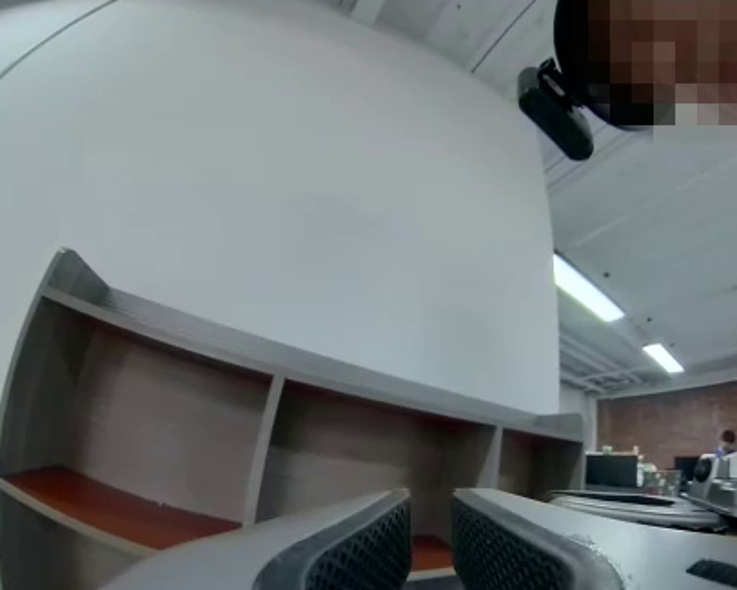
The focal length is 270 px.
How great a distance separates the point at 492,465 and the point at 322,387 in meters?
0.262

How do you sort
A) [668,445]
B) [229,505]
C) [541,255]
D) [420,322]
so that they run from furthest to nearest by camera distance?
[668,445] > [541,255] > [420,322] > [229,505]

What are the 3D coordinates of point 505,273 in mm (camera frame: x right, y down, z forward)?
(347, -67, 659)

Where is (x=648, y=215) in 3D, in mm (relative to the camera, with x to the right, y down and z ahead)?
(1875, -689, 1338)

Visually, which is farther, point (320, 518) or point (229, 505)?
point (229, 505)

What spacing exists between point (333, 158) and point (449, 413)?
0.567 metres

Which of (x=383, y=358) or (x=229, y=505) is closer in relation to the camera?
(x=229, y=505)

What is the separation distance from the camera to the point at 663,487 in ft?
3.353

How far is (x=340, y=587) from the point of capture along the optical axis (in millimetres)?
51

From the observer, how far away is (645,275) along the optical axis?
172.1 cm

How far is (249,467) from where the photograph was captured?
13.06 inches

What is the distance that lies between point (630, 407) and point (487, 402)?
17.163 feet

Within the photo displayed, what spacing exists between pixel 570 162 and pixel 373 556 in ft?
6.528

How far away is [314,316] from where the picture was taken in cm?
45.2

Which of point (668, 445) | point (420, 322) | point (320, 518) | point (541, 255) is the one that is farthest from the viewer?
point (668, 445)

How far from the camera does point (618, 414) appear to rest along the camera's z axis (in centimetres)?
324.3

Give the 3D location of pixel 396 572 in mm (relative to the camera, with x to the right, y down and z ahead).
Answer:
(6, 104, 71)

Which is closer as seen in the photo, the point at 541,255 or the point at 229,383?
the point at 229,383

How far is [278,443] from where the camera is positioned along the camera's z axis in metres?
0.357

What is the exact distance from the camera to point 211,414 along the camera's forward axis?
348 mm

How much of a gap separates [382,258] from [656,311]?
3300 mm

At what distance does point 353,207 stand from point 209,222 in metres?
0.265

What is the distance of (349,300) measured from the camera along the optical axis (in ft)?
1.586
